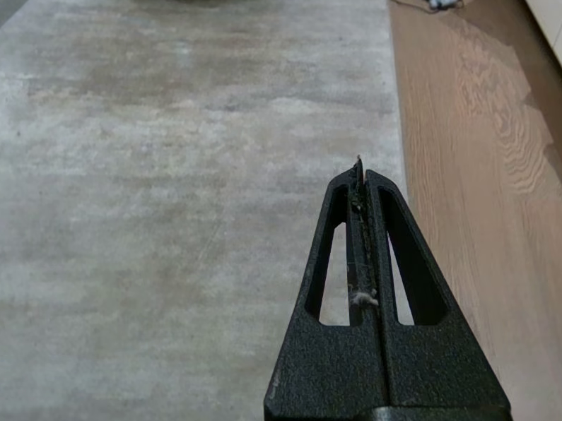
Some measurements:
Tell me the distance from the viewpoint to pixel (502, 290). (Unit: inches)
36.3

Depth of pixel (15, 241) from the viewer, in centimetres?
109.3

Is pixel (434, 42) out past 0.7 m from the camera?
Yes.

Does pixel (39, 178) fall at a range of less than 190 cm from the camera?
Yes.

